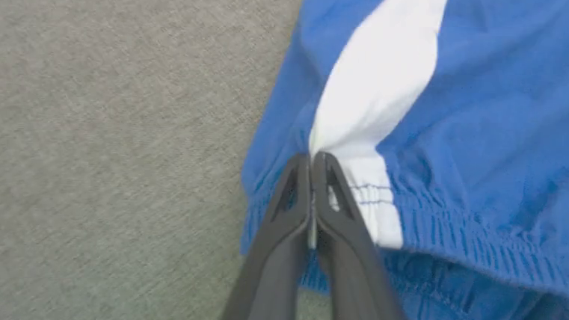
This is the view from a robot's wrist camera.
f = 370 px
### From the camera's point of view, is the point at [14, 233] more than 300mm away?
no

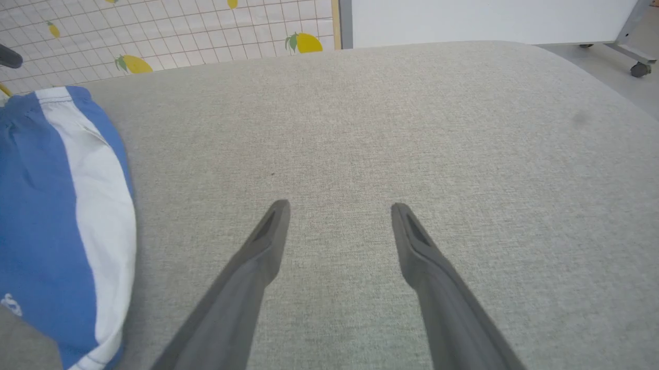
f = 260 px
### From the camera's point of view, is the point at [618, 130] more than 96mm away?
yes

